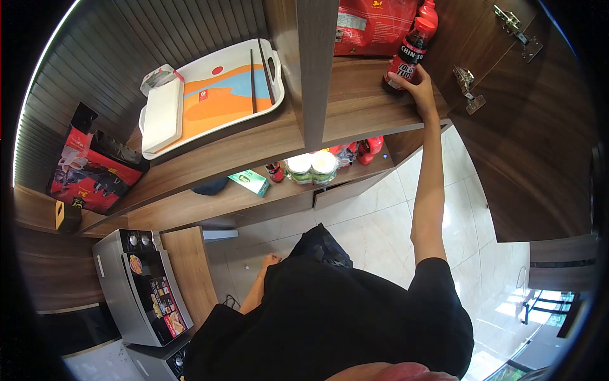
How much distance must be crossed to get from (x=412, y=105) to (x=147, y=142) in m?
0.615

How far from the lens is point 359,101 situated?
0.371 meters

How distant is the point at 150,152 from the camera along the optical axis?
1.077 feet

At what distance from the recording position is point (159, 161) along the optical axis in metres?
0.343

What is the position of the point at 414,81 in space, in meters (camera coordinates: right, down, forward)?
(0.228, -0.231, 0.323)

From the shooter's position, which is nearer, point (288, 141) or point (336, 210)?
point (288, 141)

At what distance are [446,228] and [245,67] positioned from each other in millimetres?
1921

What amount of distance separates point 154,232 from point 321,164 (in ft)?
2.629

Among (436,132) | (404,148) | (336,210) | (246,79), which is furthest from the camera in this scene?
(336,210)

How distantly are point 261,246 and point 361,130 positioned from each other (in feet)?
4.405

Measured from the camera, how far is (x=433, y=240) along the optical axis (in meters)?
0.301

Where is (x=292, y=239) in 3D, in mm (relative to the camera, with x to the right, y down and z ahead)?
(-126, 414, 1582)

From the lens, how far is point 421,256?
298mm

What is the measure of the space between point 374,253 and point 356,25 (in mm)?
1509

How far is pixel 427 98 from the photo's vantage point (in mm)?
308

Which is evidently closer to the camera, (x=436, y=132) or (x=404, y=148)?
(x=436, y=132)

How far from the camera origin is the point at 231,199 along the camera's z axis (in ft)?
2.529

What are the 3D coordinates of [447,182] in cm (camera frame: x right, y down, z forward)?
(135.6, -6.4, 153.1)

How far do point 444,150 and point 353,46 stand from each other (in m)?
1.851

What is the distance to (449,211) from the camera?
148.0 cm

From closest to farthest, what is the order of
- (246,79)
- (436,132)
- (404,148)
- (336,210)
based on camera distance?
(436,132), (246,79), (404,148), (336,210)

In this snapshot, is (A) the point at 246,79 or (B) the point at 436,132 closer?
(B) the point at 436,132

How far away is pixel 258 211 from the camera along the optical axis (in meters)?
1.319
